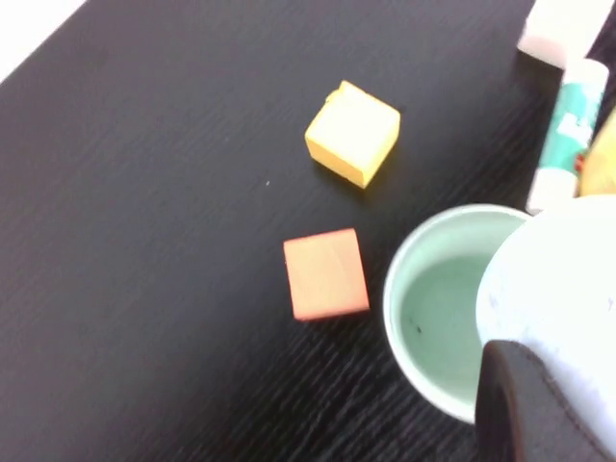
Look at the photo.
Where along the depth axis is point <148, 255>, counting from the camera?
35.9 cm
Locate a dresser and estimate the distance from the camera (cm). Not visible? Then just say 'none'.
none
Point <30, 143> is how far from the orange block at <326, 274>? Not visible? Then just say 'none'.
23.1 cm
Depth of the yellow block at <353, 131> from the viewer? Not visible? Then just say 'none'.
31.1 cm
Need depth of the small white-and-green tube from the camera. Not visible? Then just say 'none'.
30.3 cm
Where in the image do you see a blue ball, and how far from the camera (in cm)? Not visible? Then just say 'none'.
none
